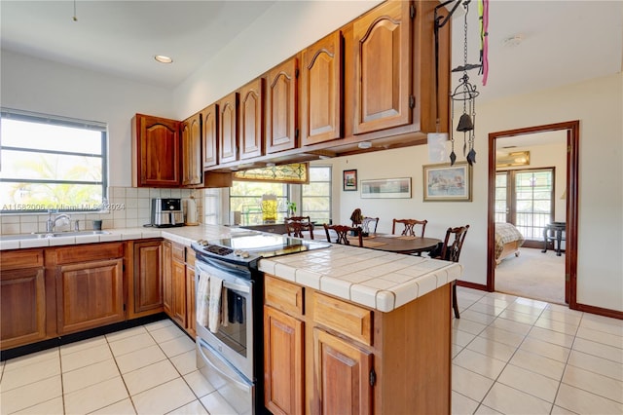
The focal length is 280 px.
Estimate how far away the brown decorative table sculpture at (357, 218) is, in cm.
350.0
